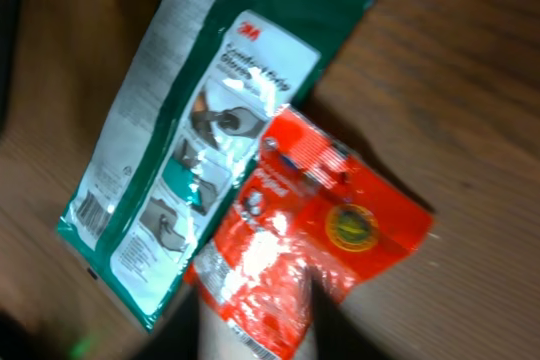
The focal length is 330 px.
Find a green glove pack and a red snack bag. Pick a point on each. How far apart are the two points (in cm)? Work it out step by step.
Green glove pack: at (233, 56), depth ~ 21.0 cm
Red snack bag: at (320, 223), depth ~ 19.2 cm
Offset in the image plane ~ 11.8 cm
Depth offset = 21.0 - 19.2 = 1.8 cm
Total distance = sqrt(offset in the image plane**2 + depth offset**2) = sqrt(11.8**2 + 1.8**2) = 11.9 cm
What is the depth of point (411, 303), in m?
0.209
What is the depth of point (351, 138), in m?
0.209
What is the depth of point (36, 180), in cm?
33.4
